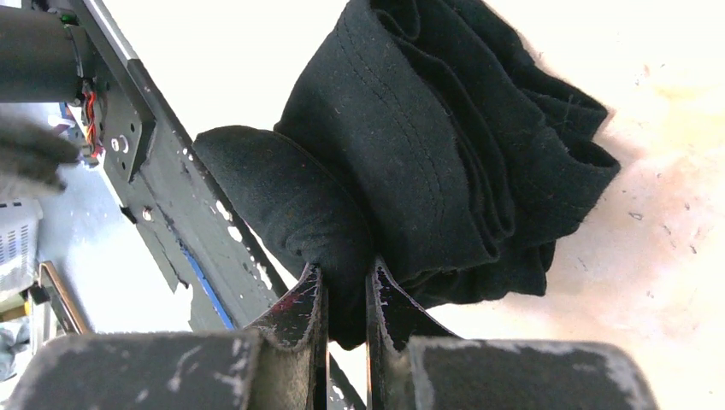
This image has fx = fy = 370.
| the spot at pixel [380, 207] distance to camera (millimeters) | 120 |
| further back: the spot at pixel [475, 108] or the spot at pixel [356, 392] | spot at pixel [356, 392] |
| the spot at pixel [604, 286] or the spot at pixel [141, 96] nearer camera | spot at pixel [604, 286] |
| the spot at pixel [159, 32] observed depth (millimeters) | 222 |
| the spot at pixel [569, 19] z distance from camera (millimeters) | 97 |
| distance the spot at pixel [569, 19] to the spot at pixel [604, 286] (millimeters) | 76 |
